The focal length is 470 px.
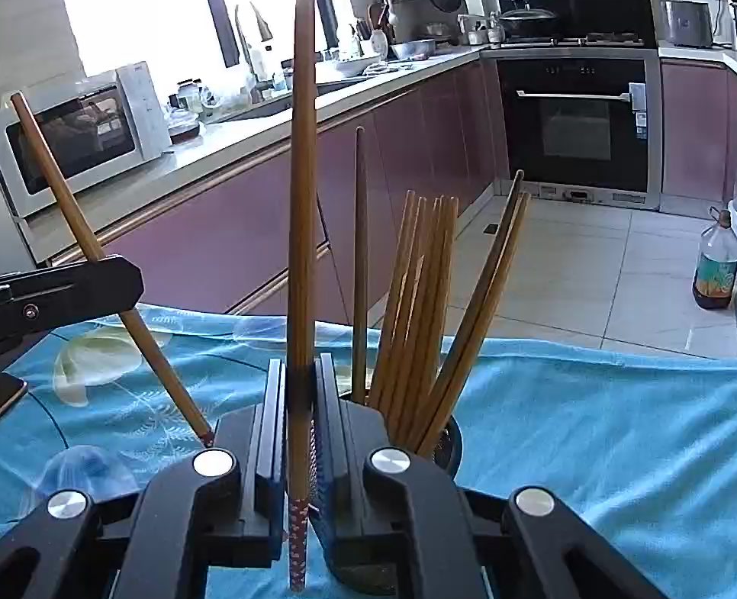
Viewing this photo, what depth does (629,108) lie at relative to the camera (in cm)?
179.2

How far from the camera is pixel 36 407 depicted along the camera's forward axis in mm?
417

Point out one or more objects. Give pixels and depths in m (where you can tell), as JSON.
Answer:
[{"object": "holder", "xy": [449, 448], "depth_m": 0.220}, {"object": "oil bottle", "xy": [716, 265]}, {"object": "microwave", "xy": [79, 143], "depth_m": 0.847}]

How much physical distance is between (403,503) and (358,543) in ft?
0.03

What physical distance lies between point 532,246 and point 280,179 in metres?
1.26

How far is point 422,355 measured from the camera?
240 mm

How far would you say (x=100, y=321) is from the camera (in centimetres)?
55.2

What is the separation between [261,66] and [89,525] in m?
1.82

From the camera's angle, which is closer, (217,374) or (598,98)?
(217,374)

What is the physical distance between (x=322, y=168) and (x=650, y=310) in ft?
4.04

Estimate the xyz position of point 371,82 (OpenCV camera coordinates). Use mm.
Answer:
(27, -737, 1487)

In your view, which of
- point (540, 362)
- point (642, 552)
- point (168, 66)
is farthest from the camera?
point (168, 66)

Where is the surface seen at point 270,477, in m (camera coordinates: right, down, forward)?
(-0.017, 0.033, 0.080)

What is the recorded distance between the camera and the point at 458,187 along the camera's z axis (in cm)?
208.6

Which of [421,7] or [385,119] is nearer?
[385,119]

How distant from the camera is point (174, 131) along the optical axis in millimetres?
1208

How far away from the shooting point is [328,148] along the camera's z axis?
127.6cm

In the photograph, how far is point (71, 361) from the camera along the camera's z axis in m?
0.48
